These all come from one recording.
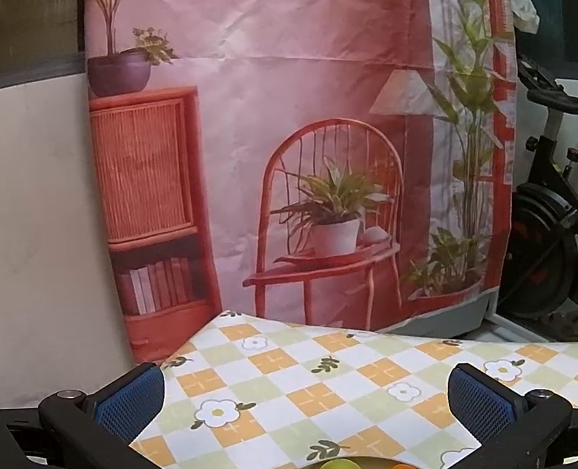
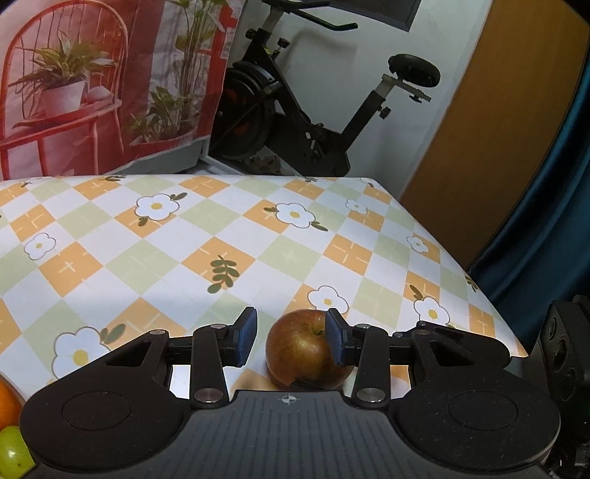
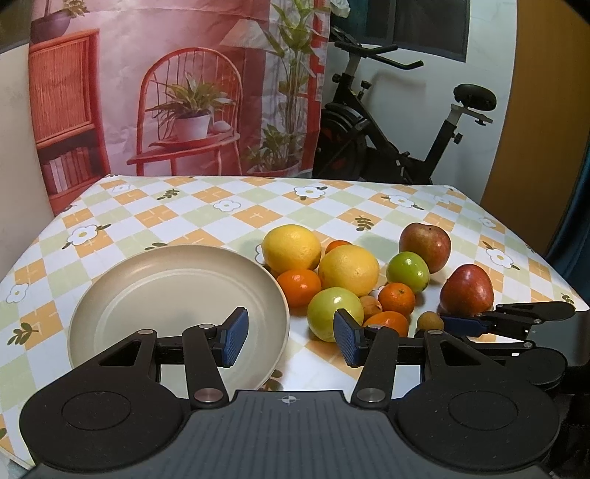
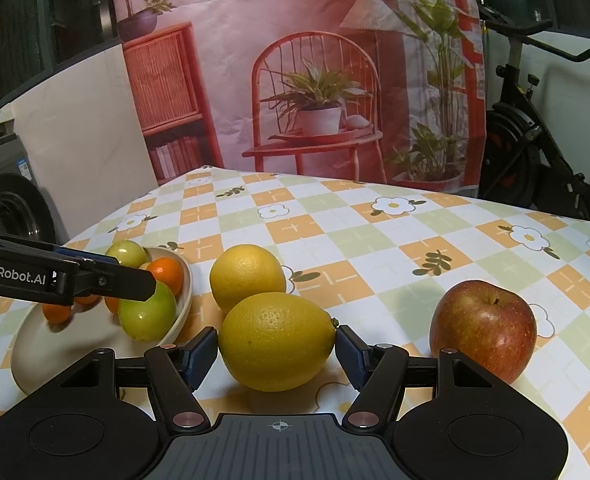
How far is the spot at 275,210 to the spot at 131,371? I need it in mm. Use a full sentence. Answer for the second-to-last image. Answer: The direct distance between the spot at 275,210 and the spot at 131,371 works out to 380 millimetres.
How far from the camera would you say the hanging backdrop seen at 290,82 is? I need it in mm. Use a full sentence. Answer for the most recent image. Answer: The hanging backdrop seen at 290,82 is at a depth of 793 millimetres.
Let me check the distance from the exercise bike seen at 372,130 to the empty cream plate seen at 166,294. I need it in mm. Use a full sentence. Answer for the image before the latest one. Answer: Going straight from the exercise bike seen at 372,130 to the empty cream plate seen at 166,294 covers 1321 millimetres.
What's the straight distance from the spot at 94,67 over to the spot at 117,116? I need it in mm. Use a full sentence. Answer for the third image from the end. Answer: Measured point to point, the spot at 94,67 and the spot at 117,116 are 207 millimetres apart.
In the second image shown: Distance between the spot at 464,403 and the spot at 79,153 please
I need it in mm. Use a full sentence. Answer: distance from the spot at 464,403 to the spot at 79,153 is roughly 954 millimetres
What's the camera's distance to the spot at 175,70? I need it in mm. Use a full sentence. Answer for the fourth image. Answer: The spot at 175,70 lies at roughly 689 millimetres from the camera.
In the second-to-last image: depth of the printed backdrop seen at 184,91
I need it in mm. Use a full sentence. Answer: In camera coordinates, the printed backdrop seen at 184,91 has a depth of 760 millimetres.
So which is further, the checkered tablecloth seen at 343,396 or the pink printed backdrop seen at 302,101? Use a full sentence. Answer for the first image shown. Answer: Looking at the checkered tablecloth seen at 343,396 and the pink printed backdrop seen at 302,101, the one further back is the pink printed backdrop.
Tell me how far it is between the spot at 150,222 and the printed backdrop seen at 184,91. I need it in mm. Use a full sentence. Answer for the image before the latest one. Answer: Between the spot at 150,222 and the printed backdrop seen at 184,91, the distance is 627 millimetres.
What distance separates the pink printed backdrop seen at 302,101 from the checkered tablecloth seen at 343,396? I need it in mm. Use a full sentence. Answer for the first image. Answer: The direct distance between the pink printed backdrop seen at 302,101 and the checkered tablecloth seen at 343,396 works out to 660 millimetres.
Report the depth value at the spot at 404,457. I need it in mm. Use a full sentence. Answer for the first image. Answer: The camera sees the spot at 404,457 at a depth of 421 millimetres.
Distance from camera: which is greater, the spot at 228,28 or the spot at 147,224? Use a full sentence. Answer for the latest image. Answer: For the spot at 228,28 versus the spot at 147,224, the deeper object is the spot at 228,28.
